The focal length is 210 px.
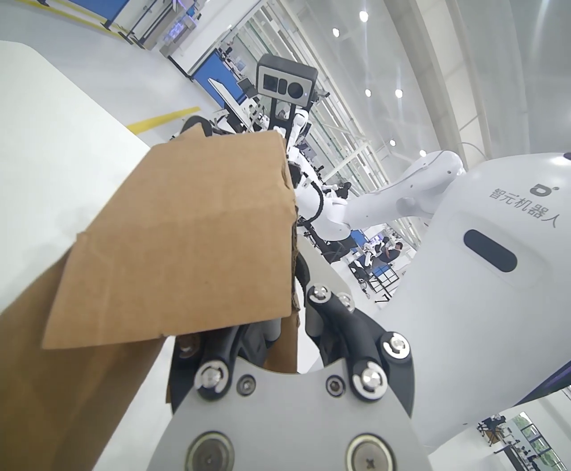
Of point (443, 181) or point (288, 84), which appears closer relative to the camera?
point (288, 84)

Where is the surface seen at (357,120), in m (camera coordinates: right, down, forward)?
(1.805, -3.109, 5.693)

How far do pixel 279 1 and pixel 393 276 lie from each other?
6.742 meters

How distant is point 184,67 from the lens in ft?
14.204

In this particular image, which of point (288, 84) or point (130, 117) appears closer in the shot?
point (288, 84)

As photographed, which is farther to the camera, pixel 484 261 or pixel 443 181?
pixel 443 181

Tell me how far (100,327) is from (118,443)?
23.1 cm

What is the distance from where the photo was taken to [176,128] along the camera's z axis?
2548mm

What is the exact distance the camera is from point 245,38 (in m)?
4.952

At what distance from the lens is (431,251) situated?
315mm

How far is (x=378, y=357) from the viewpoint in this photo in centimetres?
6.6

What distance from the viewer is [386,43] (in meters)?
4.050

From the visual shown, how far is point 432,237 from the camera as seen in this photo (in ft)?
1.050

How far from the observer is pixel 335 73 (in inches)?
202.98

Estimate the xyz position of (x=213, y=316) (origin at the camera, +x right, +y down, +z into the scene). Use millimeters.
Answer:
(-24, 25, 65)

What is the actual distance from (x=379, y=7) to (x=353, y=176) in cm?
351.3

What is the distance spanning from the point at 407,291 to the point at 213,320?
13.72 inches
